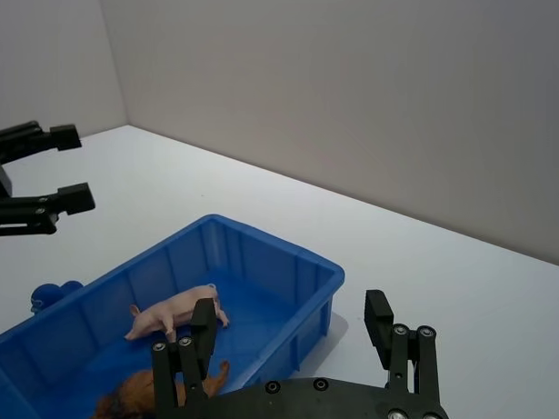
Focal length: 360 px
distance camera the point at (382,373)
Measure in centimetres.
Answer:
Approximately 31.3cm.
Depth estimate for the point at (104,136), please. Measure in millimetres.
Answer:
Approximately 851mm.
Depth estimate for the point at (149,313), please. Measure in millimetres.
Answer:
Approximately 338mm.
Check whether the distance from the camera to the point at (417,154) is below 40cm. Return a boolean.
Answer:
False
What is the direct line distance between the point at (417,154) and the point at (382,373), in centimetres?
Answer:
Approximately 30.1cm.
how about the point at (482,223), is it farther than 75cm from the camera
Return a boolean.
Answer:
False
